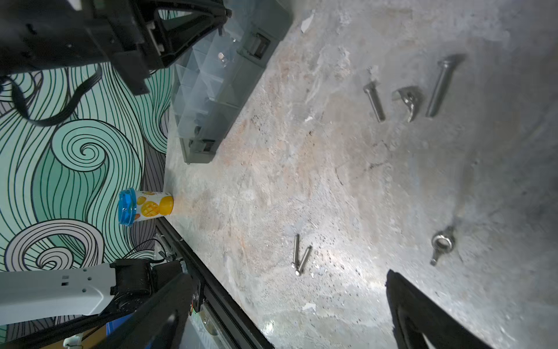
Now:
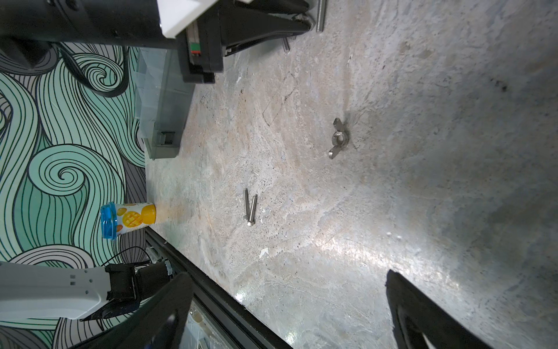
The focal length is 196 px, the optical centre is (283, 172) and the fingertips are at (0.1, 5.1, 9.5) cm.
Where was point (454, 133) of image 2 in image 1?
out of view
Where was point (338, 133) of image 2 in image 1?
[443, 238]
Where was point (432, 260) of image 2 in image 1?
out of view
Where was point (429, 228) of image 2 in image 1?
out of view
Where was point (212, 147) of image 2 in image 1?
[258, 172]
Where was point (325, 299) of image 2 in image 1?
out of view
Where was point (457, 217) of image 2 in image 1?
out of view
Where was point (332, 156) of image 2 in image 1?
[434, 263]
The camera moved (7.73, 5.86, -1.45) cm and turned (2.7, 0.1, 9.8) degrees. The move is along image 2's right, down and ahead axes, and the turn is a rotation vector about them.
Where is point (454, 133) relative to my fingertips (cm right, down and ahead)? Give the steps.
Same point in image 1: out of view, so can't triangulate
Depth ≈ 10.9 cm
Right of the camera ≈ 9.5 cm
Down from the camera ≈ -2.0 cm
From the fingertips = (right, down, depth) - fingertips = (9.5, -2.0, 10.9) - (0.1, 5.1, 9.5) = (9.4, -7.1, 1.4) cm
Would the fingertips close on that exact spot? no
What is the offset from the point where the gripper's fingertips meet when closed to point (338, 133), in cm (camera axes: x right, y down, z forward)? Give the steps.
Same point in image 1: (443, 238)
Lens distortion: small
Without the rotation = (443, 238) rotated by (-2.7, -0.1, -9.8) degrees = (454, 220)
Shift in x = 454 - 338 = 116 px
Pixels from centre = 454 - 283 = 171 px
Depth = (focal length × move right - pixels from centre × move ahead) / shift = (196 × 7.73 - 171 × (-1.45)) / 116 = (1515.08 - (-247.95)) / 116 = 1763.03 / 116 = 15.2 cm
Right of the camera = (x - centre x) × depth / focal length = (338 - 283) × 15.2 / 196 = 4.3 cm
Down from the camera = (y - centre y) × depth / focal length = (133 - 172) × 15.2 / 196 = -3.0 cm
From the fingertips = (right, down, depth) - fingertips = (4.3, -3.0, 15.2) - (0.1, 5.1, 9.5) = (4.2, -8.1, 5.7) cm
Would the fingertips close on that exact spot? no
